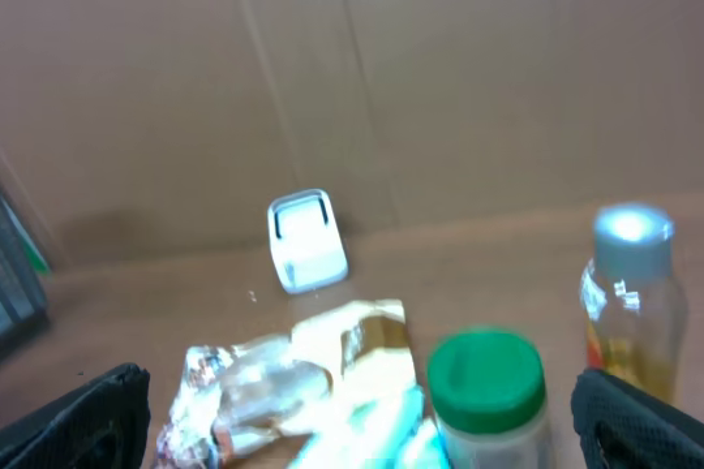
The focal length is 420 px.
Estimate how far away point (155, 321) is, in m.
0.580
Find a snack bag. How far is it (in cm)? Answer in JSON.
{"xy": [284, 378], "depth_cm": 35.7}
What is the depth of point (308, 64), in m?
0.591
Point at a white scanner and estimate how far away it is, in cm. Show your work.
Pixel: (307, 241)
Edges: (270, 251), (338, 231)
Size in the image = √((338 - 270)² + (251 - 231)²) = 71 px
Physical size ≈ 9.2 cm
Distance from the camera = focal length · physical size / size in the image = 420 · 9.2 / 71 = 54.4 cm
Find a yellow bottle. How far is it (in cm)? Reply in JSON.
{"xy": [632, 306], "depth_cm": 19.4}
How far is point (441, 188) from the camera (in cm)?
62.5
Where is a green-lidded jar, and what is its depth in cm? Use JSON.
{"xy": [483, 386], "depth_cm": 23.0}
